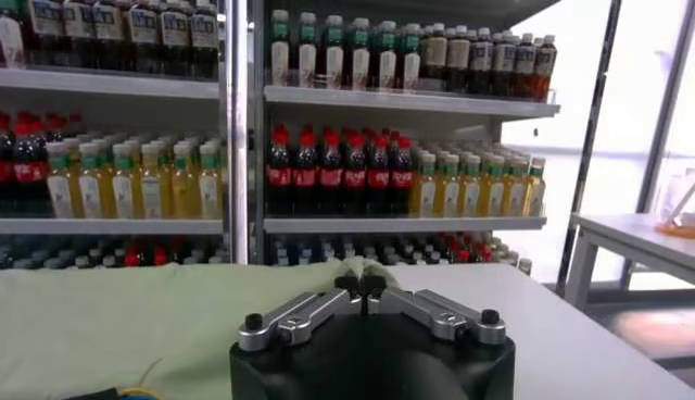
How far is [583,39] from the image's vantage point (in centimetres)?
163.8

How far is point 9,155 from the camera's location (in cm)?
88.1

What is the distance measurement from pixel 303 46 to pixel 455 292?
30.11 inches

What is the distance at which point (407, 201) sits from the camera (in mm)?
1097

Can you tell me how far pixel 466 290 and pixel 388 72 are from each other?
0.707 meters

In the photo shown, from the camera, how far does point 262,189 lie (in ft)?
3.185

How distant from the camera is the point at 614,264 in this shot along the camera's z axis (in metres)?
2.126

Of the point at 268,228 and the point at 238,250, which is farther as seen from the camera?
the point at 268,228

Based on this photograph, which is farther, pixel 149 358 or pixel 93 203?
pixel 93 203

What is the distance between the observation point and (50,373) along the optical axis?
0.315m

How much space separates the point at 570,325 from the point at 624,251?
22.69 inches

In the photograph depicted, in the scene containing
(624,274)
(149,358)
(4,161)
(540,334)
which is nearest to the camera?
(149,358)

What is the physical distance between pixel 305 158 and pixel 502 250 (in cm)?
76.1

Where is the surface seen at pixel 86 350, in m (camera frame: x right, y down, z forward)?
(-0.257, 0.141, 0.345)

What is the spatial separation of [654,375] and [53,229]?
1.197m

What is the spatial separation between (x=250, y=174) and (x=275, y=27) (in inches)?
15.84

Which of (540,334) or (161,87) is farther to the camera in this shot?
(161,87)

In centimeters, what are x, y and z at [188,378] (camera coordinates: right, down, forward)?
(-14.6, 15.5, 31.9)

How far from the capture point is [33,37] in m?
0.870

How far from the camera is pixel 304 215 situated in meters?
1.032

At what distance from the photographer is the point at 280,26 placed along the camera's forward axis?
3.134 ft

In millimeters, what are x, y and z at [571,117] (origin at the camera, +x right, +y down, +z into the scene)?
(1059, -417, 1723)

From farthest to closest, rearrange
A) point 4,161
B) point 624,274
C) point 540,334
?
point 624,274, point 4,161, point 540,334
